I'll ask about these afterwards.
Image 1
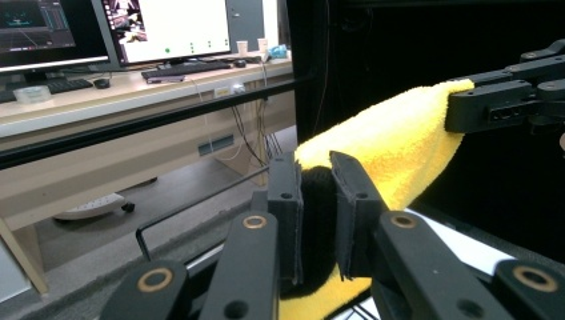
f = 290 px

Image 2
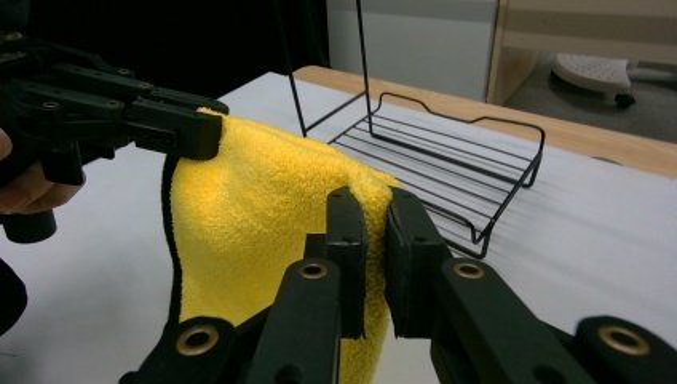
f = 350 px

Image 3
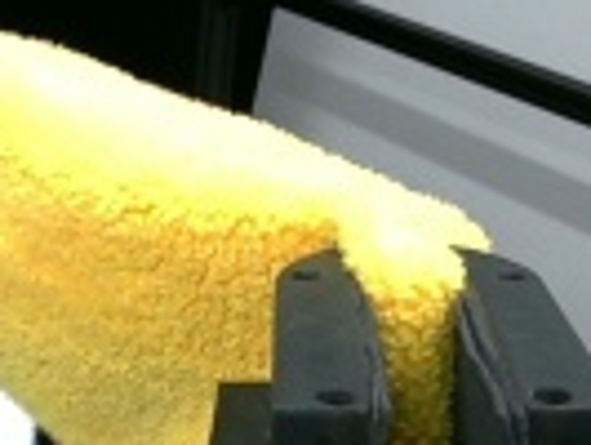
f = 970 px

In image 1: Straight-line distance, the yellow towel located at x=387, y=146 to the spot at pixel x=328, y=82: 4.4 feet.
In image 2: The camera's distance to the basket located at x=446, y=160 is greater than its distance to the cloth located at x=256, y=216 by 0.8 feet.
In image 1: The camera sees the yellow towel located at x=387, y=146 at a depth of 0.5 feet.
